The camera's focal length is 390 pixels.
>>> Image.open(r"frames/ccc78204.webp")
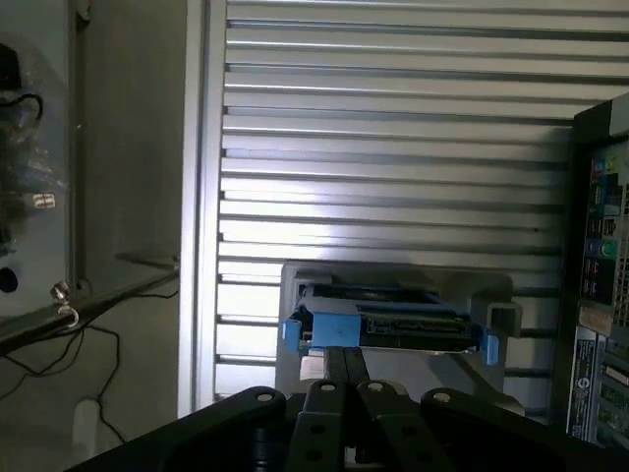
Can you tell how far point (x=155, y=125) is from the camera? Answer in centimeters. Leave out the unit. 119.0
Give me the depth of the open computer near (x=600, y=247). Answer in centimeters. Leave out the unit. 32.0
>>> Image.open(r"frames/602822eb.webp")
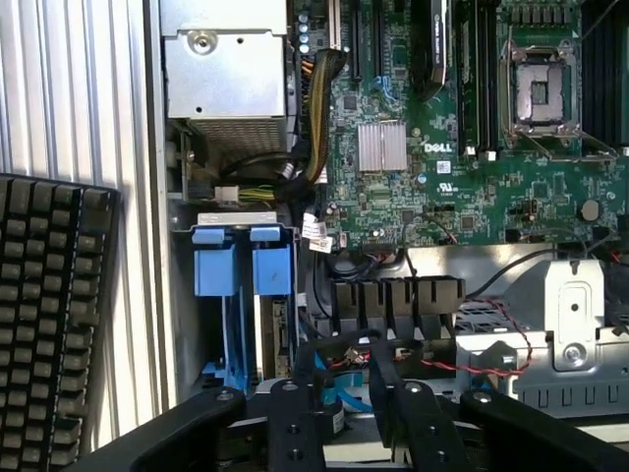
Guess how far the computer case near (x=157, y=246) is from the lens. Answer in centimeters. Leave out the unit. 20.5
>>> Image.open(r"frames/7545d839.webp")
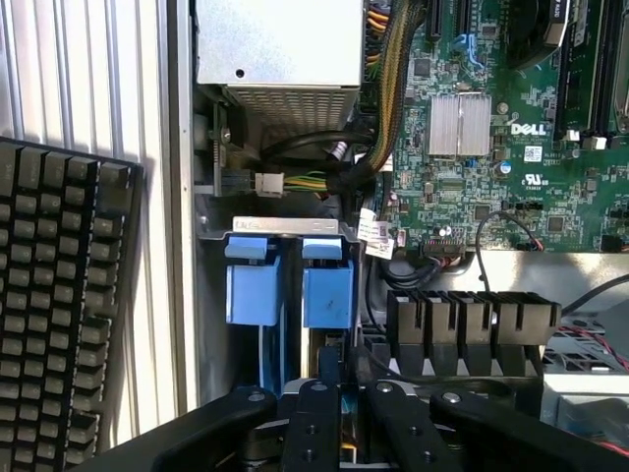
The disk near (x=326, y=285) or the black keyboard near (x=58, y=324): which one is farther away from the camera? black keyboard
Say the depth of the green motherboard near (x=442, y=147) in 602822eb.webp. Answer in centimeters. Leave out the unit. 36.6
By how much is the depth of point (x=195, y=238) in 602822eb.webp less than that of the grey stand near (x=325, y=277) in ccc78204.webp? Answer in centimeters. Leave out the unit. 12.5
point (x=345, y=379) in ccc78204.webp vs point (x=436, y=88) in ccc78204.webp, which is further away point (x=436, y=88) in ccc78204.webp
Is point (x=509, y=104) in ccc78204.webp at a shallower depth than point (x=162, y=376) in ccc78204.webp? yes
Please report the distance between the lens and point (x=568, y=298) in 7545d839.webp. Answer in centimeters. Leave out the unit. 31.7
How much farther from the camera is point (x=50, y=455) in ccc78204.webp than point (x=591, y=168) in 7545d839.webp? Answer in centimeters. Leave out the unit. 97.7
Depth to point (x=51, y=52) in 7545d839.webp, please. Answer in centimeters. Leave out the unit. 31.0
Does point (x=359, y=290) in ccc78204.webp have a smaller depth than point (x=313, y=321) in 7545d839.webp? no
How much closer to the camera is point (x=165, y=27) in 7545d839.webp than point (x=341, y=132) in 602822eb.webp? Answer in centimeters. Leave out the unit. 5.0
